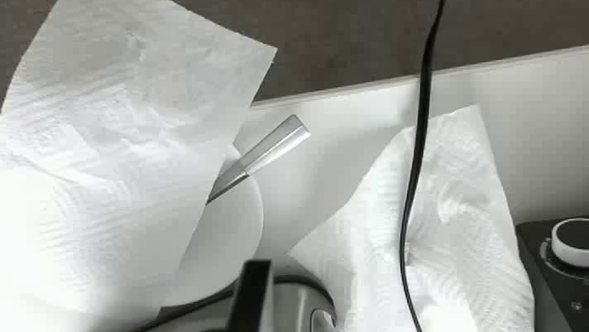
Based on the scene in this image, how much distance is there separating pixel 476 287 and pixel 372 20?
2.798 ft

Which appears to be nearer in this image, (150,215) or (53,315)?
(150,215)

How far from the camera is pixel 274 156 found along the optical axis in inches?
18.03

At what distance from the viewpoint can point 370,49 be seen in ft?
4.028

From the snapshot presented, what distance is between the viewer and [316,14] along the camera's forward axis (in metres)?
1.205

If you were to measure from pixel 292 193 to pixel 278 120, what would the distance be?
0.061m

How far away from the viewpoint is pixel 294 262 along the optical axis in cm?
49.9

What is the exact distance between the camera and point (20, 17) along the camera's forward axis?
3.949ft

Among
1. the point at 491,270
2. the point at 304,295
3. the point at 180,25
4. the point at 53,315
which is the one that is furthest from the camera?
the point at 53,315

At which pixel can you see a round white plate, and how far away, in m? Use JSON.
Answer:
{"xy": [227, 247], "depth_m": 0.483}

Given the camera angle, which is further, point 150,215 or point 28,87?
point 150,215

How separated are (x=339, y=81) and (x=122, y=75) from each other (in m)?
0.879

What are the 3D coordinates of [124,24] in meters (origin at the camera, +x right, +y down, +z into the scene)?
(-0.107, -0.088, 0.398)

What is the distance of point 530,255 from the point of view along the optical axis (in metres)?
0.438

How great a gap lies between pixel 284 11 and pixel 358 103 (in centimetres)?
79.4

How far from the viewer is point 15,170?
422 mm

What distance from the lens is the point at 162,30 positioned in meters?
0.399

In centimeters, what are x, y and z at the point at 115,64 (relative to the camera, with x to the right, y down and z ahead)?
(-11.4, -6.4, 40.1)
